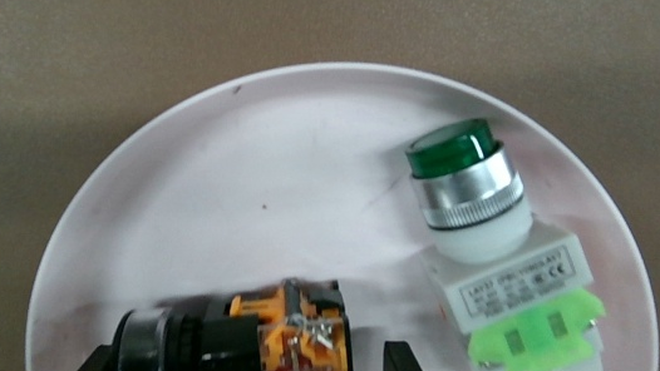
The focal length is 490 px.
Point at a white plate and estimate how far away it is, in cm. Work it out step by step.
Pixel: (270, 178)
Endpoints: (40, 266), (643, 266)
Size in pixels = 643 - 40 = 603 px
Actual size: about 17.1 cm
Depth = focal length * actual size / size in pixels = 490 * 17.1 / 603 = 13.9 cm
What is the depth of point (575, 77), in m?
0.145
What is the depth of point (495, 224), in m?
0.126
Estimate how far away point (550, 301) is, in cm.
12.6
